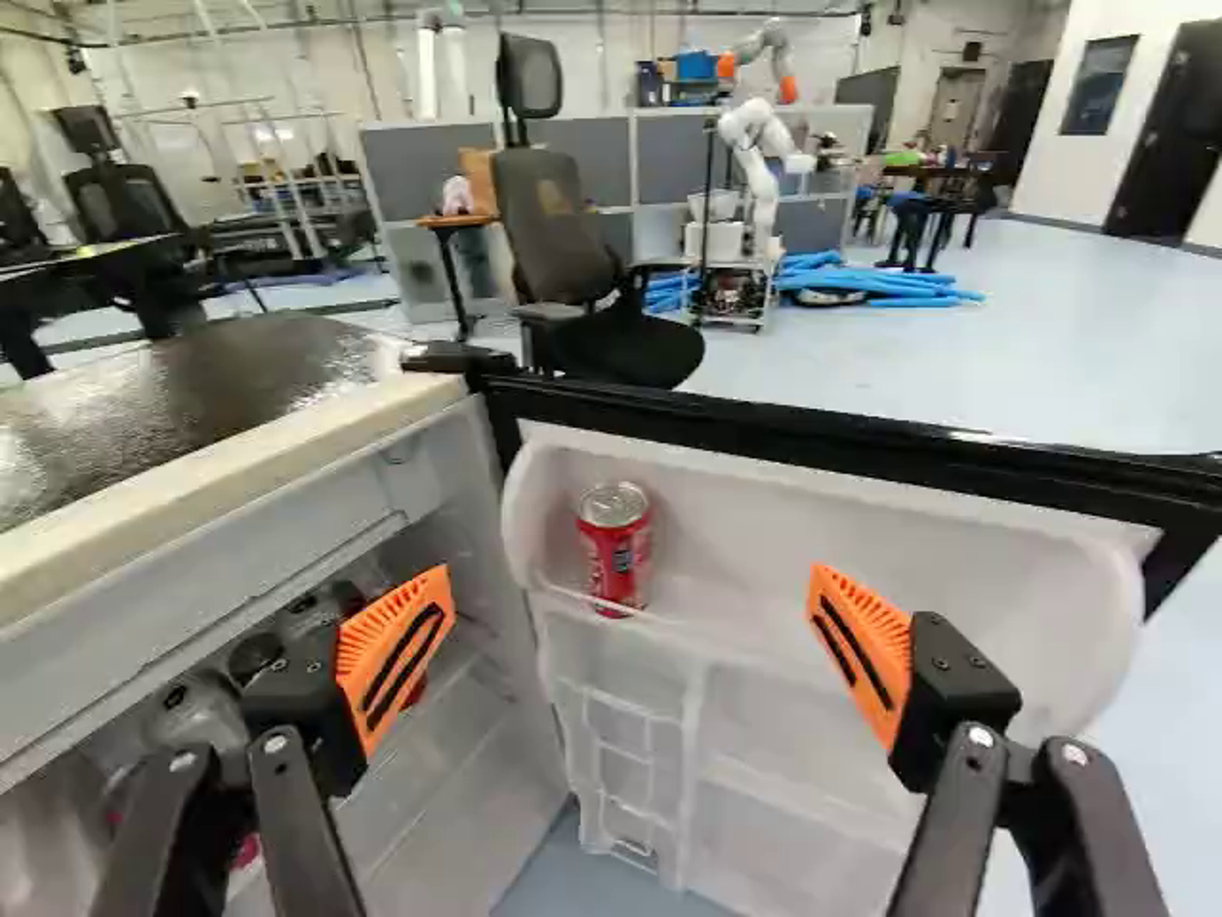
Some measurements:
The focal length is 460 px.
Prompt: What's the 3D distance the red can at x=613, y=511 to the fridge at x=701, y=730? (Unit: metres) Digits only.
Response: 0.237

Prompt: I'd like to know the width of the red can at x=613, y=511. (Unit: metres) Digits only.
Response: 0.050

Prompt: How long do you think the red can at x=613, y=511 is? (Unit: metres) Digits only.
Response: 0.093

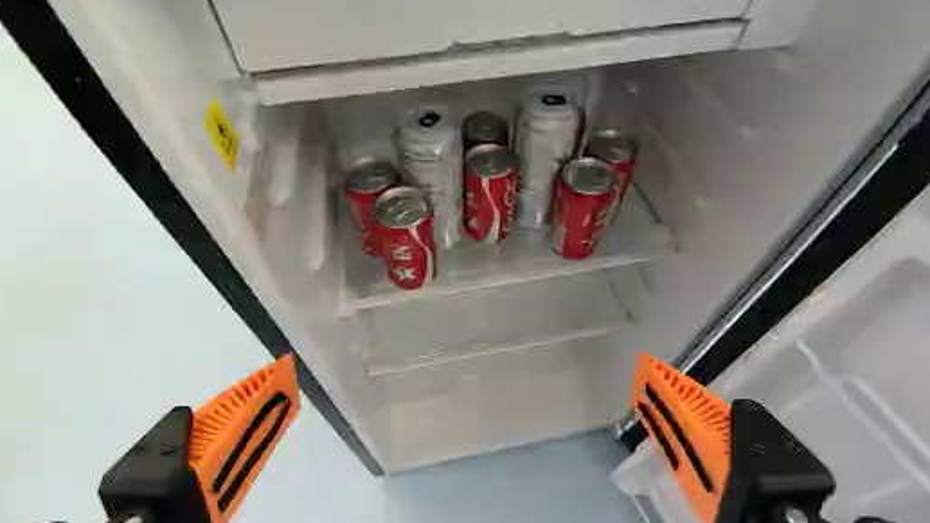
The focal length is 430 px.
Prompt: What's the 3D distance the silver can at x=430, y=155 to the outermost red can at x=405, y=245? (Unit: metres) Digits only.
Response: 0.086

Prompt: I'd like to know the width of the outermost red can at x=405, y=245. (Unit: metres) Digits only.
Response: 0.053

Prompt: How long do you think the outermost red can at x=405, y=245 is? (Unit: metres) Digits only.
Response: 0.105

